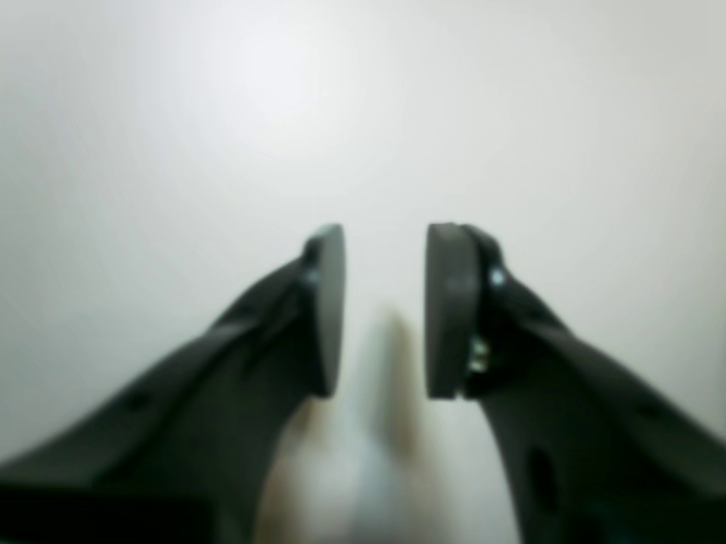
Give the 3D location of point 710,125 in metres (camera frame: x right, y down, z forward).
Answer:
(0.169, -0.071, 0.187)

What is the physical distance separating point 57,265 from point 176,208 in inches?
1.72

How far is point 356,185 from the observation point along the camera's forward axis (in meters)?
0.16

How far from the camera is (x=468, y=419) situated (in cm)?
16.6

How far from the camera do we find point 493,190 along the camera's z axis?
171mm

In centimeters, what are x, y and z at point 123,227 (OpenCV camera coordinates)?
(-8.4, -1.6, 15.2)

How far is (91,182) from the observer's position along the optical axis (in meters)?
0.15

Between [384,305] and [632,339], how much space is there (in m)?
0.12

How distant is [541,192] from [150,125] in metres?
0.16

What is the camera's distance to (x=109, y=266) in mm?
151

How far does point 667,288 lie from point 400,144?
140mm

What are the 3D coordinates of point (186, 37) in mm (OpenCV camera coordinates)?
(-64, -86, 156)

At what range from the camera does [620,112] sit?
0.18m

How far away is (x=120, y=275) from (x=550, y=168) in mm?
175

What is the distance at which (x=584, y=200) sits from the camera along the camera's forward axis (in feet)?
0.58

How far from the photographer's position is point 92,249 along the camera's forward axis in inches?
5.91

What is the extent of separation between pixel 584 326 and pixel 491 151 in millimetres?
86

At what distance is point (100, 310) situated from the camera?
0.15m
